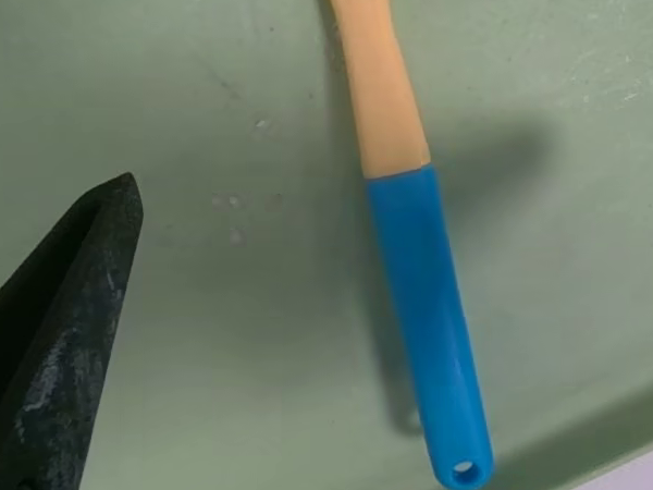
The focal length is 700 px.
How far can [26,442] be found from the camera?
3.09 inches

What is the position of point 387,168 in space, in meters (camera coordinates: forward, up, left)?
(0.140, 0.015, -0.012)

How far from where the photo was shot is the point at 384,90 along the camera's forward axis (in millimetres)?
138

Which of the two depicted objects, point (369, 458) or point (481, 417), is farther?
point (369, 458)

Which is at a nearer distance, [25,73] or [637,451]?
[25,73]

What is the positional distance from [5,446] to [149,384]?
9.9 centimetres

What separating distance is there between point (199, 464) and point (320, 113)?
0.309 feet

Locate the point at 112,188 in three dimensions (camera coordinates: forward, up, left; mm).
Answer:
(115, 9, 35)

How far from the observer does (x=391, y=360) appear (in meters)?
0.170

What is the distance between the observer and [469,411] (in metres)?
0.154

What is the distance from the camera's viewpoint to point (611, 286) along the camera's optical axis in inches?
6.48

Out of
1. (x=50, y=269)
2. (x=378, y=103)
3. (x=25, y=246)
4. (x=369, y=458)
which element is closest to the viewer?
(x=50, y=269)

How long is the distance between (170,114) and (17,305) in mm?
67

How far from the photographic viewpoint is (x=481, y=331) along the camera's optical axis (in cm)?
16.8

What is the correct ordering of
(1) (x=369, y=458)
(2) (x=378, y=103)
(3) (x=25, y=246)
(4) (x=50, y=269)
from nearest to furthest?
(4) (x=50, y=269)
(2) (x=378, y=103)
(3) (x=25, y=246)
(1) (x=369, y=458)

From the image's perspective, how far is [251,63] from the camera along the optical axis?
146 mm

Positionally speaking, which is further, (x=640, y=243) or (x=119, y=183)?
(x=640, y=243)

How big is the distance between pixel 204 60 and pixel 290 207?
36mm

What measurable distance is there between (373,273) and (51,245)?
0.260ft

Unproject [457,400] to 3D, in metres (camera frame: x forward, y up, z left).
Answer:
(0.153, -0.034, -0.029)

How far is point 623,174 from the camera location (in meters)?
0.155

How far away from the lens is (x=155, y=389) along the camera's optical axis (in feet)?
0.565

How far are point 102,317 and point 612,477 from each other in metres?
0.146
